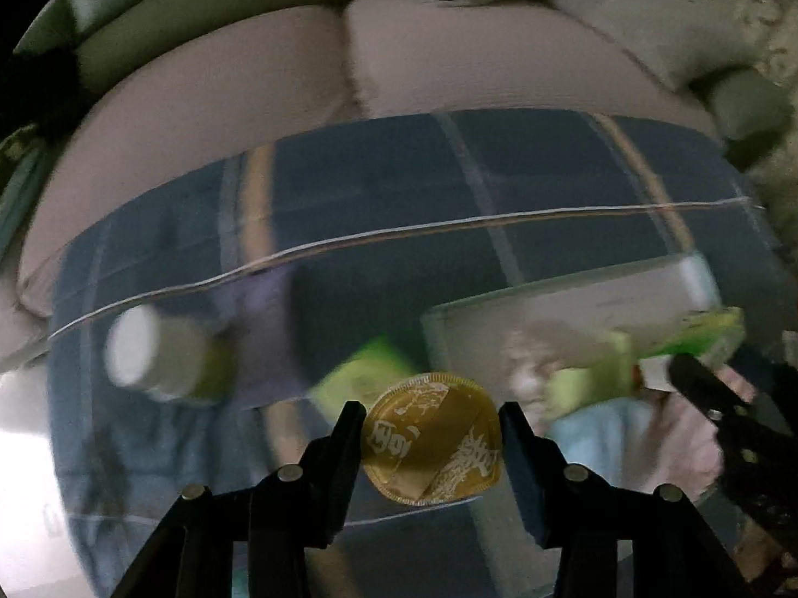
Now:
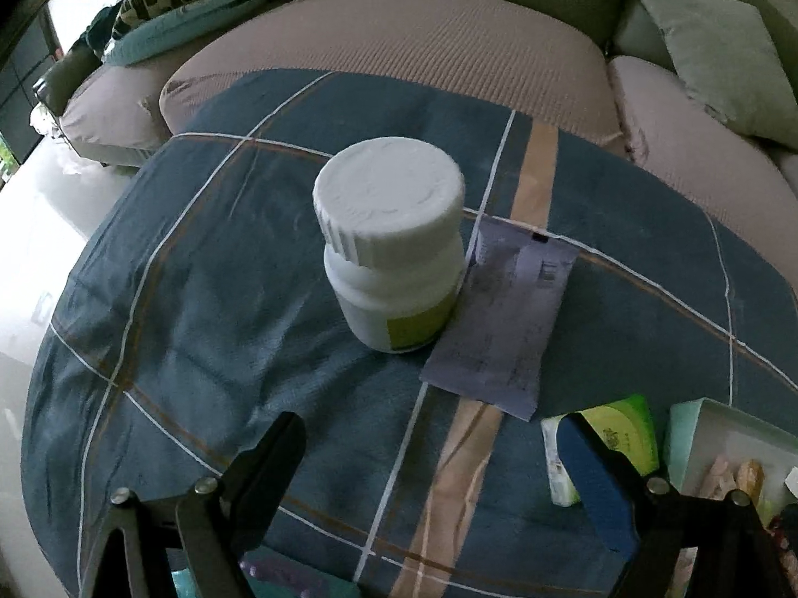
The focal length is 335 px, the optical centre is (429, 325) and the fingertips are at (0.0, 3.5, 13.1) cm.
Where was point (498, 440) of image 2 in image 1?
[300, 418]
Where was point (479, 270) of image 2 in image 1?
[233, 322]
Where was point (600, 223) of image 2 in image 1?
[319, 211]
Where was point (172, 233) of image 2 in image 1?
[88, 407]
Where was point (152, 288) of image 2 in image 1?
[99, 447]
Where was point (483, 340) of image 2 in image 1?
[257, 363]
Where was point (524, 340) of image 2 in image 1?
[275, 349]
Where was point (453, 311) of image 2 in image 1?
[232, 358]
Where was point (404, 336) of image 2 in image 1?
[212, 393]
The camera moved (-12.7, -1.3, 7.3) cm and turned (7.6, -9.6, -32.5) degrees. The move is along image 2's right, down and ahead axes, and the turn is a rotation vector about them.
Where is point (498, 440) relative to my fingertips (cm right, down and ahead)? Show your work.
Same point in image 1: (300, 418)
Lens distortion: too large to triangulate
Depth ≈ 16.7 cm
Right of the camera ≈ 3.6 cm
Down from the camera ≈ 6.1 cm
From the fingertips = (right, down, depth) - fingertips = (3.6, 6.1, 16.7) - (0.0, 3.5, 13.1) = (3.6, 2.6, 3.6) cm
Is that point where the fingertips would close? no
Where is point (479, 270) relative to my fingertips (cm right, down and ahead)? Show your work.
Same point in image 1: (233, 322)
Lens distortion: too large to triangulate
Depth ≈ 18.4 cm
Right of the camera = (x - centre x) × depth / focal length = (479 - 429) × 18.4 / 335 = 2.7 cm
Down from the camera = (y - centre y) × depth / focal length = (270 - 325) × 18.4 / 335 = -3.0 cm
From the fingertips = (right, down, depth) - fingertips = (2.7, -3.0, 18.4) - (0.0, 3.5, 13.1) = (2.7, -6.5, 5.3) cm
Is that point where the fingertips would close? no
